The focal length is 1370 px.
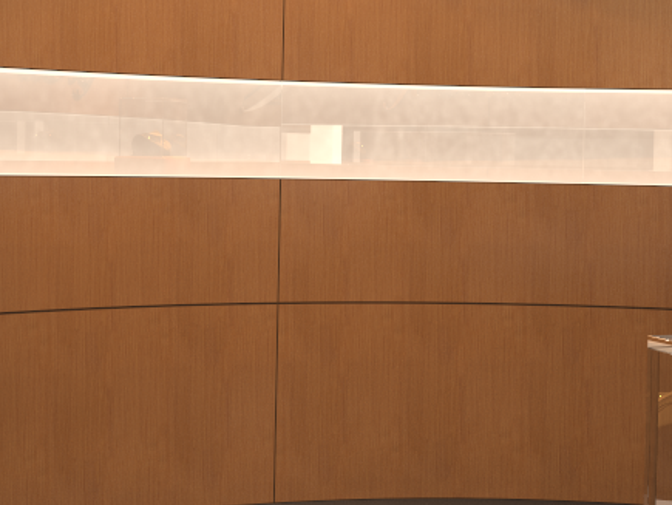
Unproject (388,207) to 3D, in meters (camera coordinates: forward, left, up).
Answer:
(5.77, -0.22, 0.19)

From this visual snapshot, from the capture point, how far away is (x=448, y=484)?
19.3 ft

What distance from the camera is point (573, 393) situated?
5886 millimetres

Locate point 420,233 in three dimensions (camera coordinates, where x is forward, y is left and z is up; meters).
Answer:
(5.80, -0.36, 0.08)

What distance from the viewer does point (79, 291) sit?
5.28 m

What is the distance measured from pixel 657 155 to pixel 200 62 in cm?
195

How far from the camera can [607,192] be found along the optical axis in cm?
582

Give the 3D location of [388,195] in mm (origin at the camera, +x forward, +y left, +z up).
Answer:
(5768, -219, 242)

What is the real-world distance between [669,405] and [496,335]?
10.9 ft

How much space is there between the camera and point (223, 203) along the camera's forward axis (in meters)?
5.56

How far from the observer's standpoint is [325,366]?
5.76 metres

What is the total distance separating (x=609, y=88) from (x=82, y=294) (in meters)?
2.35

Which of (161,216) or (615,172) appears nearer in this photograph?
(161,216)

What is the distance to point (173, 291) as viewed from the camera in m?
5.49

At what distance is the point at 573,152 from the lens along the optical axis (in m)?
5.82

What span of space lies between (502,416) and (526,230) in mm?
794

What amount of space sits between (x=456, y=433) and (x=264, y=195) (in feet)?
4.29

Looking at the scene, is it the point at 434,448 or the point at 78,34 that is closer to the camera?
the point at 78,34

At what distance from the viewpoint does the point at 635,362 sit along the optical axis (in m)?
5.85

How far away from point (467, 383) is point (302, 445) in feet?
2.46

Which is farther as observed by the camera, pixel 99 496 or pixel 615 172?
pixel 615 172
